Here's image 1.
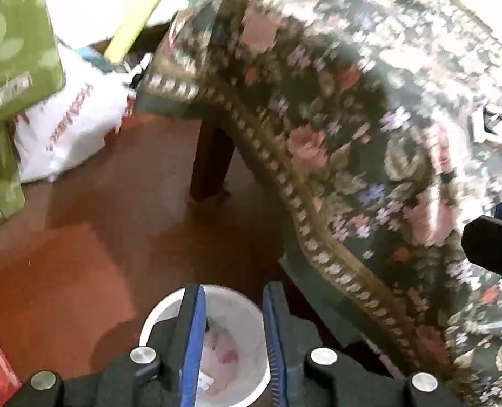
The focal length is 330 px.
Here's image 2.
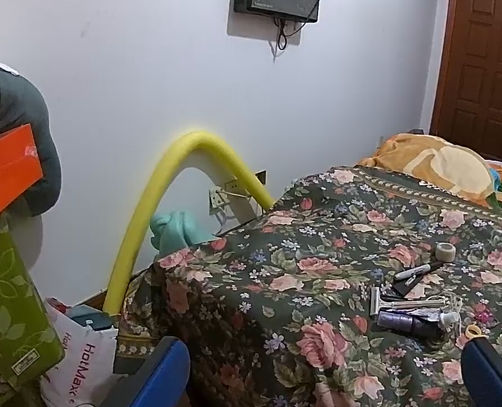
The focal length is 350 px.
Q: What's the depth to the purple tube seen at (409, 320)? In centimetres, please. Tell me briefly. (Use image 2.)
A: It's 38.6cm away.
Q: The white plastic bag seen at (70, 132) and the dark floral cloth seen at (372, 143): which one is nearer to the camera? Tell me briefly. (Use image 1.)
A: Closer: the dark floral cloth
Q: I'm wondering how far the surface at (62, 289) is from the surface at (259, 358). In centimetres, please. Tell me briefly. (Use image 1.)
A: roughly 40.5cm
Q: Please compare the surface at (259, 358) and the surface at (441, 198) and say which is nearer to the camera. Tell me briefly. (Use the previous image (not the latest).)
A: The surface at (441, 198), by the look of it.
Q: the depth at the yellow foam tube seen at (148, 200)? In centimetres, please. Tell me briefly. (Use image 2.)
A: It's roughly 109.5cm from the lens.
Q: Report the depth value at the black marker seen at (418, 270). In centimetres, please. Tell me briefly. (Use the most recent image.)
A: The depth is 49.9cm.
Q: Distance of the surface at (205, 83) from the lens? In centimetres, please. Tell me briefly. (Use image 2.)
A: Its depth is about 116.3cm.
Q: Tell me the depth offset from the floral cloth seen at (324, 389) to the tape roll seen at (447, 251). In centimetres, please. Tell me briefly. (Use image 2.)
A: The gap is 20.2cm.
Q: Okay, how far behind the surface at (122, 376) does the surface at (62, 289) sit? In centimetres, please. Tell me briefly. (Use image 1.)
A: The surface at (62, 289) is farther by 49.6cm.
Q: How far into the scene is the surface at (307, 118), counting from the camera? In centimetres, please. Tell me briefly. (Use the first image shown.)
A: Roughly 33.7cm from the viewpoint.
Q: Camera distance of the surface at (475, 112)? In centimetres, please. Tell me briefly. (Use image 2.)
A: 242.4cm from the camera.
